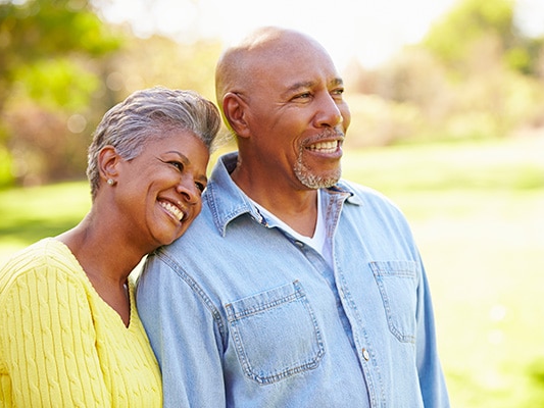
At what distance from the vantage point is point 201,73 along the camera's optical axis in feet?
47.4

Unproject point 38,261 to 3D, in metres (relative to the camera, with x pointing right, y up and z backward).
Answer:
(-0.63, -0.16, -1.92)

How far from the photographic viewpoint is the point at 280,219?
98.6 inches

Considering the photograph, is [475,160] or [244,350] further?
[475,160]

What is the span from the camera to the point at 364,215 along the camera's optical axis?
263 cm

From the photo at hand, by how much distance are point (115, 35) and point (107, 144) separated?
14.5 m

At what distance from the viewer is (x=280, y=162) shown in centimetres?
251

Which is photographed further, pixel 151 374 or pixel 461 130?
pixel 461 130

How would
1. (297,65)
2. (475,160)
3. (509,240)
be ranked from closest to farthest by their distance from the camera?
1. (297,65)
2. (509,240)
3. (475,160)

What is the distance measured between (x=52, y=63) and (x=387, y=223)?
1428 cm

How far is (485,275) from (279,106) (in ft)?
23.1

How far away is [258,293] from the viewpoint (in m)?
2.22

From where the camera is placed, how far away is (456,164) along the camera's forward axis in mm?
23722

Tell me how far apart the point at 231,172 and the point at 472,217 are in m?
11.7

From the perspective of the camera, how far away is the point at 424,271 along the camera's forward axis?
2712 millimetres

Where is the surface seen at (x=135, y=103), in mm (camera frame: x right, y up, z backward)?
(-422, 310, -2185)

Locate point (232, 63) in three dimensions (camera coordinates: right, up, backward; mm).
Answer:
(-145, 511, -2572)

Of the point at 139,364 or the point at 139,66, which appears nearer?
the point at 139,364

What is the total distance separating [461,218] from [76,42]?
8179 millimetres

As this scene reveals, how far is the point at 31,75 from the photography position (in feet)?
50.5

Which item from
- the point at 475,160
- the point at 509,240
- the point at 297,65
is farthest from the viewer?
the point at 475,160

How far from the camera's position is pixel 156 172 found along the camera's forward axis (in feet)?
6.91

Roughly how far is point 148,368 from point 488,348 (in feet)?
15.4
